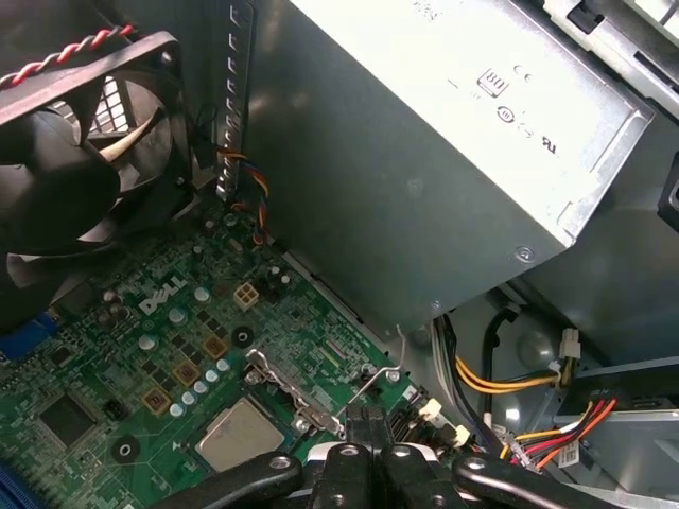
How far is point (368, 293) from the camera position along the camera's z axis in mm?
224

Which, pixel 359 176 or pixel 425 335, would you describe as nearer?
pixel 359 176

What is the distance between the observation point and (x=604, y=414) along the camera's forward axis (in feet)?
0.702

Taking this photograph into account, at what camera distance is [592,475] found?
25.4 centimetres

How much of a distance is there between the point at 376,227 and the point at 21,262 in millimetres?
137

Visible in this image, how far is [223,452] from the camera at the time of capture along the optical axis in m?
0.197

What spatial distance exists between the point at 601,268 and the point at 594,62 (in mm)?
121

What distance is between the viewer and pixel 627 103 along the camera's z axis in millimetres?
154

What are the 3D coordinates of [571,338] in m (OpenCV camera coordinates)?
(0.153, 0.052, 0.274)

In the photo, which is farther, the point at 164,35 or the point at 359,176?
the point at 359,176

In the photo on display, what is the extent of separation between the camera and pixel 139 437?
195 mm

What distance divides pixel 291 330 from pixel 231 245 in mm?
59

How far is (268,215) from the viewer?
0.799 feet

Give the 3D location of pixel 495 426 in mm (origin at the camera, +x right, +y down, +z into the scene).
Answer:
(95, 102, 254)

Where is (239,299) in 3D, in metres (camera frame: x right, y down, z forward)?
(-0.053, 0.021, 0.220)

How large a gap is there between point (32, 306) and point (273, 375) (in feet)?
0.365

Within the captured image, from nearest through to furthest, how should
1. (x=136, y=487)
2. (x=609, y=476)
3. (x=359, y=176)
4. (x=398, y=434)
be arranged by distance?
1. (x=359, y=176)
2. (x=136, y=487)
3. (x=398, y=434)
4. (x=609, y=476)

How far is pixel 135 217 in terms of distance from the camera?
0.580ft

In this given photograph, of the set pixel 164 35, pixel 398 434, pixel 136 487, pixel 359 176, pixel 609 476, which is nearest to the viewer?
pixel 164 35

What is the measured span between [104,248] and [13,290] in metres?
0.035

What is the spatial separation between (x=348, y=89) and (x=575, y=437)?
0.197 meters

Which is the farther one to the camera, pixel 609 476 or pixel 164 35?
pixel 609 476

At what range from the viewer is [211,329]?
221 mm
